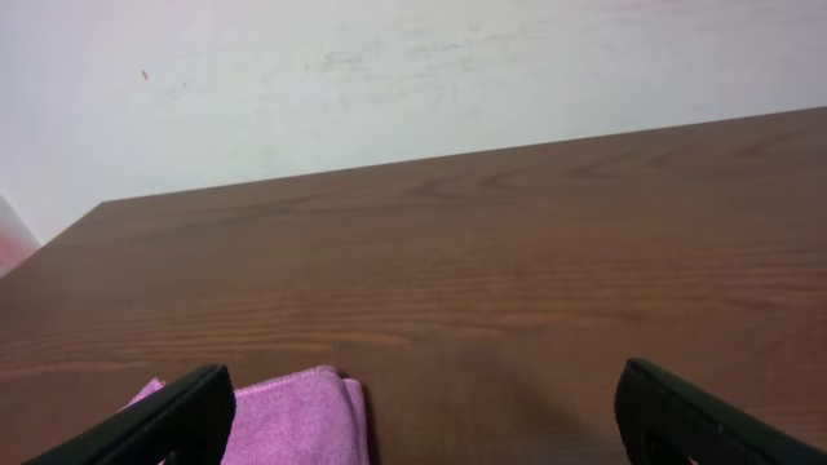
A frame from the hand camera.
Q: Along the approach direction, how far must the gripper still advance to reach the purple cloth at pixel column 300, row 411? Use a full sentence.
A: The fingertips would draw even with the purple cloth at pixel column 300, row 411 after a forward move of 104 millimeters.
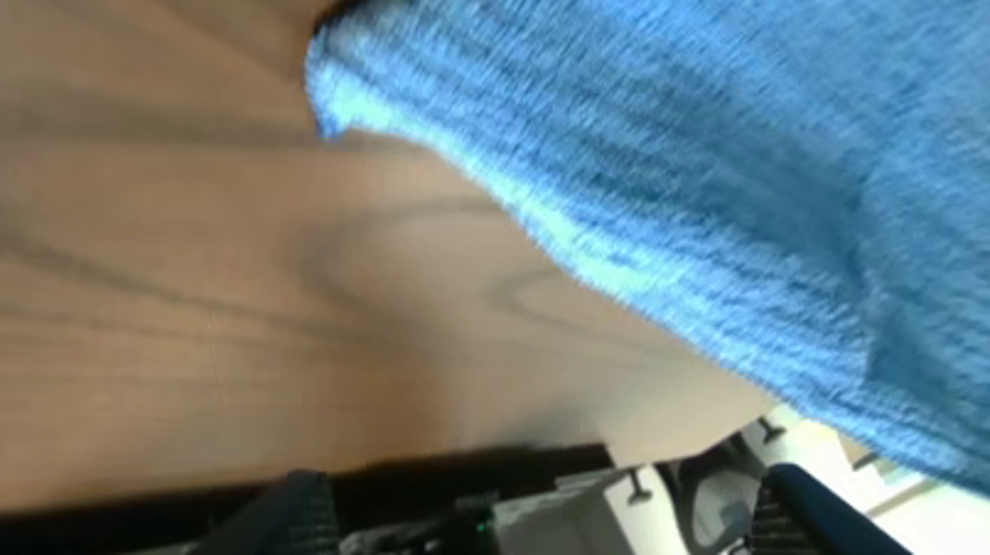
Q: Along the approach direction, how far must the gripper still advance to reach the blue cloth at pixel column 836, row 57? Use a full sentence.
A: The fingertips would draw even with the blue cloth at pixel column 836, row 57 after a forward move of 119 millimeters.
